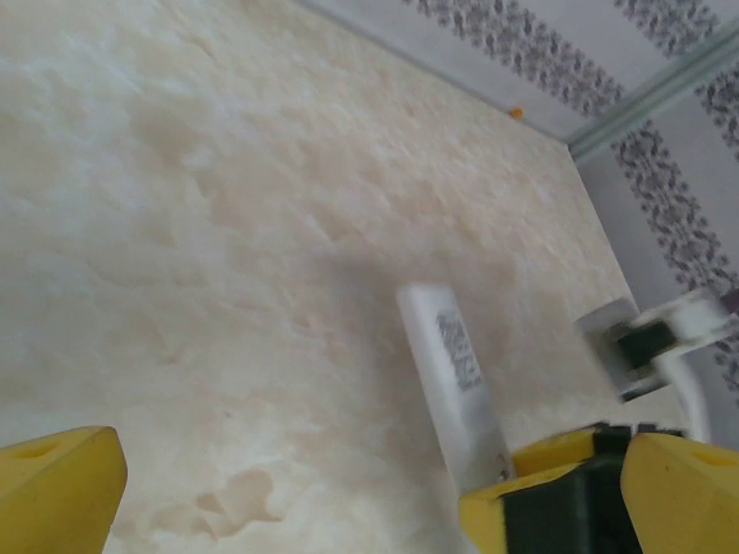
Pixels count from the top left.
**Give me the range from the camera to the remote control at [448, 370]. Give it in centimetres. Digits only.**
25.9

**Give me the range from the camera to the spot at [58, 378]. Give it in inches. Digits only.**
8.5

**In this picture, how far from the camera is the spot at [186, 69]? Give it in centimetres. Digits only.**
34.4

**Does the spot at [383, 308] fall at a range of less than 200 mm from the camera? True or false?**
False

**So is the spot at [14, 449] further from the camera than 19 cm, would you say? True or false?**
False

